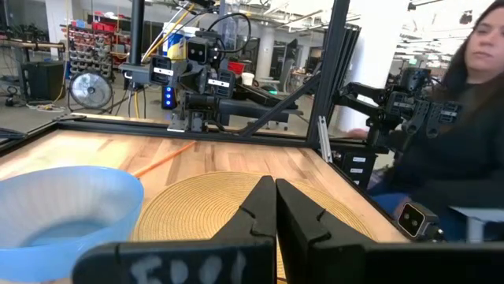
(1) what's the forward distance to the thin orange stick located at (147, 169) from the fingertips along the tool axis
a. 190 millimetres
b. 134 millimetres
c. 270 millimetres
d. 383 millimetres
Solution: c
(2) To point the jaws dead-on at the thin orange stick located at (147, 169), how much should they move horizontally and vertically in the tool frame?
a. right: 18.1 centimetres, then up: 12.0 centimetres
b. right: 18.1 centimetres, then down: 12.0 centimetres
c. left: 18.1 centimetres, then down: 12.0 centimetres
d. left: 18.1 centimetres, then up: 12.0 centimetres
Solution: c
